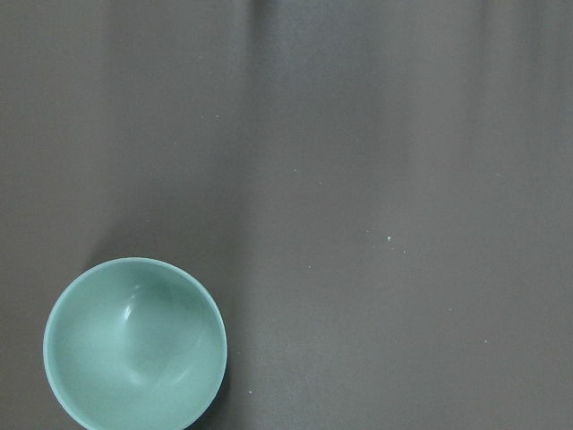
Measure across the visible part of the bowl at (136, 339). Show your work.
True size ≈ 13.2 cm
Edges: (43, 343), (226, 343)
Size in the image = 226 − 43 = 183 px
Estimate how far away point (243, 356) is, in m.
0.358
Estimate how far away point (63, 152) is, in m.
0.361
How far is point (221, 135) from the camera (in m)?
0.361
